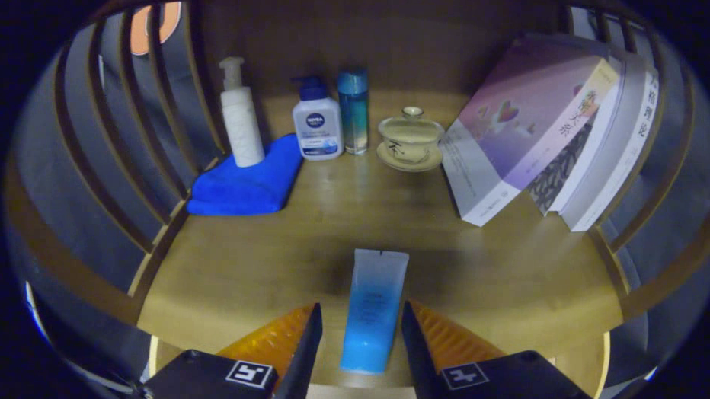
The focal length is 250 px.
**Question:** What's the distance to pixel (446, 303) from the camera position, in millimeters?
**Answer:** The camera sees pixel (446, 303) at a depth of 171 mm.

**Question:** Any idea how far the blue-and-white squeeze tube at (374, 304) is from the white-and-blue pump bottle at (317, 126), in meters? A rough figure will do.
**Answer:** The segment joining the blue-and-white squeeze tube at (374, 304) and the white-and-blue pump bottle at (317, 126) has a length of 0.24 m.

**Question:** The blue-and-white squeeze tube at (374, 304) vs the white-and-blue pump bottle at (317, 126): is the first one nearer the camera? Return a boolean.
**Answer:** True

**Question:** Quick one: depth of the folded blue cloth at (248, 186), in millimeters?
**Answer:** The distance from the camera to the folded blue cloth at (248, 186) is 266 mm.

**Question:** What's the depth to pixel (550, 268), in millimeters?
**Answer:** Looking through the camera, pixel (550, 268) is about 177 mm away.

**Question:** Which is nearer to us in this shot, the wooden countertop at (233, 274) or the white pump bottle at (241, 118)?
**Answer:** Of the wooden countertop at (233, 274) and the white pump bottle at (241, 118), the shallower in depth is the wooden countertop.

